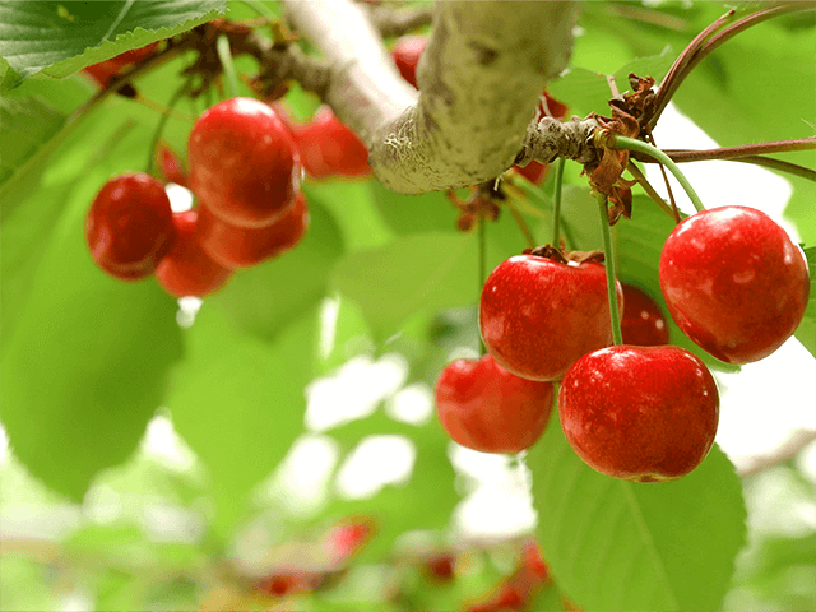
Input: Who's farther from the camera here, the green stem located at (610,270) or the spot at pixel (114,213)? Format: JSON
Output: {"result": "spot at pixel (114,213)"}
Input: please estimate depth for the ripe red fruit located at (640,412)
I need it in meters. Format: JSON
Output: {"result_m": 0.161}
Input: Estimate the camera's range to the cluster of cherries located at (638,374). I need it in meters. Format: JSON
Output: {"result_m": 0.162}
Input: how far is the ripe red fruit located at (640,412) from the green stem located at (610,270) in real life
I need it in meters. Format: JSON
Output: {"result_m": 0.025}
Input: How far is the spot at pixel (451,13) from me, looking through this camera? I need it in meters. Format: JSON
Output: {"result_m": 0.124}
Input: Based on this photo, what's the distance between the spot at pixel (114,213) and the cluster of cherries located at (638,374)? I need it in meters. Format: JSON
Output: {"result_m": 0.132}
